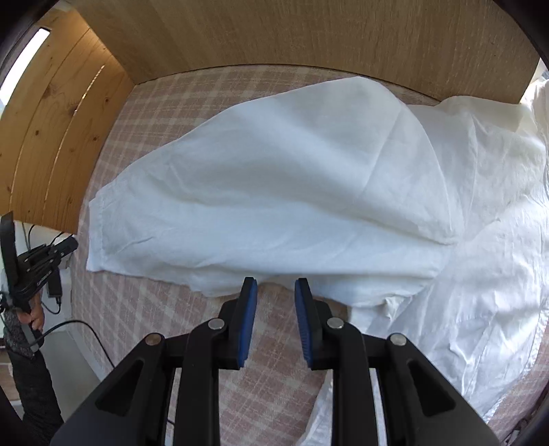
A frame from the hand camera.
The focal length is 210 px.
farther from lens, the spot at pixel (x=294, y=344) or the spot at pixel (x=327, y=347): The spot at pixel (x=294, y=344).
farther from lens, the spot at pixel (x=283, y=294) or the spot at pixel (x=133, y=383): The spot at pixel (x=283, y=294).
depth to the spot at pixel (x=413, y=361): 5.1 cm.
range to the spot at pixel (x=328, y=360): 6.4 cm.
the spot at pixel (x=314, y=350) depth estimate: 6.8 cm.
